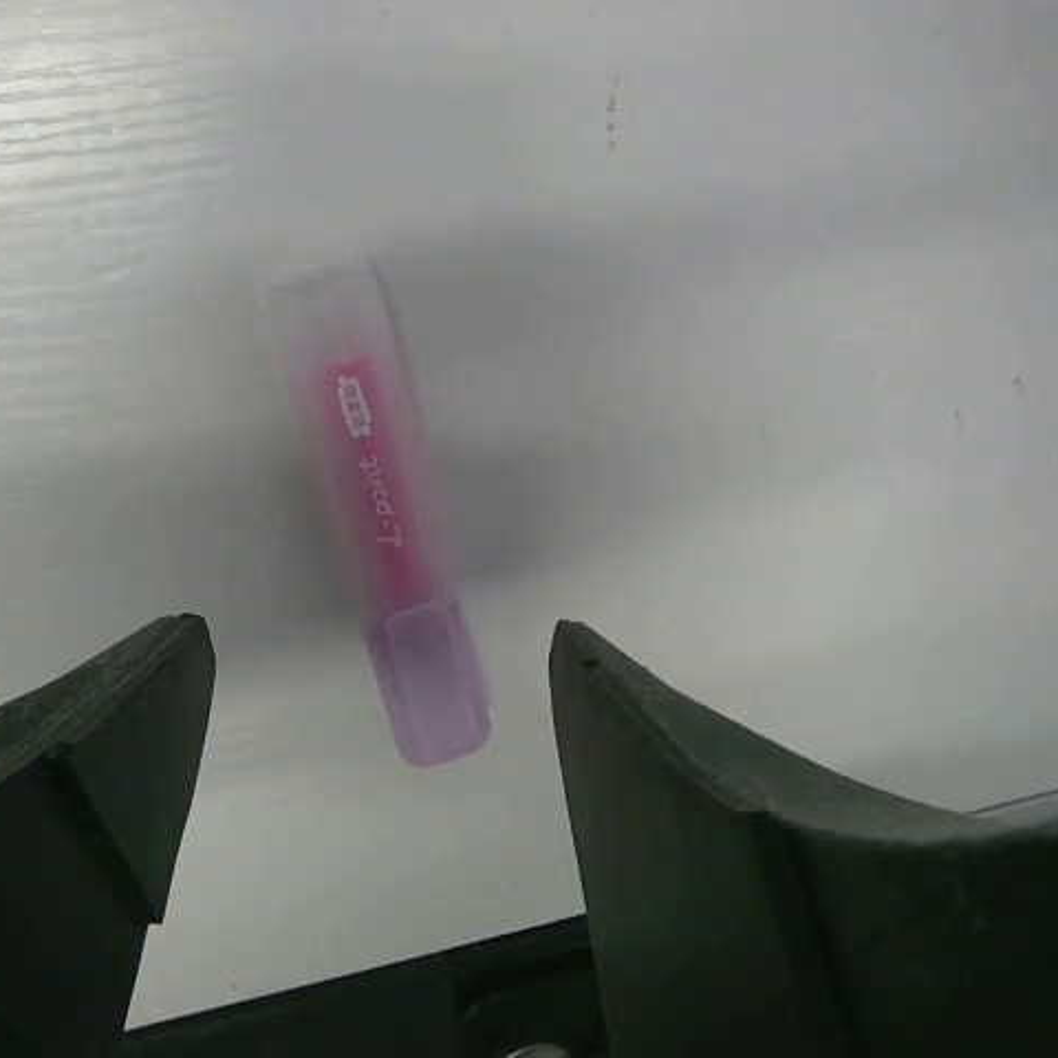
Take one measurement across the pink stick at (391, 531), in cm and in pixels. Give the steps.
Physical size ≈ 11.3 cm
Edge pixels: (317, 276), (457, 756)
Apparent size = √((457 - 317)² + (756 - 276)²) = 500 px
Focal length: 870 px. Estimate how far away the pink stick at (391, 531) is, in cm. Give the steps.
Depth = focal length × physical size / apparent size = 870 × 11.3 / 500 = 19.7 cm
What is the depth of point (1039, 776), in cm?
27.4
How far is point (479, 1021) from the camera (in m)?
0.253
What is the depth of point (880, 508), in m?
0.227
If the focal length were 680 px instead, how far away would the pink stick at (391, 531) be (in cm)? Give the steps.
Depth = focal length × physical size / apparent size = 680 × 11.3 / 500 = 15.4 cm
